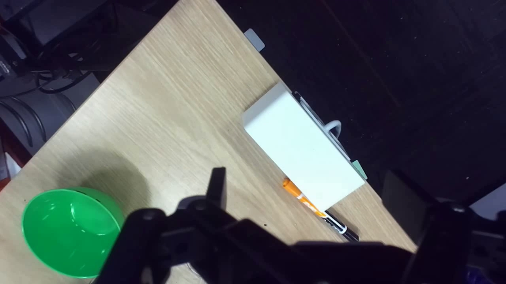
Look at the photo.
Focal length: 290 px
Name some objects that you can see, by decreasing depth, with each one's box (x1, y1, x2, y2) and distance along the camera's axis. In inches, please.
green bowl: [22, 187, 124, 278]; 19.6 in
orange marker: [283, 178, 359, 242]; 17.4 in

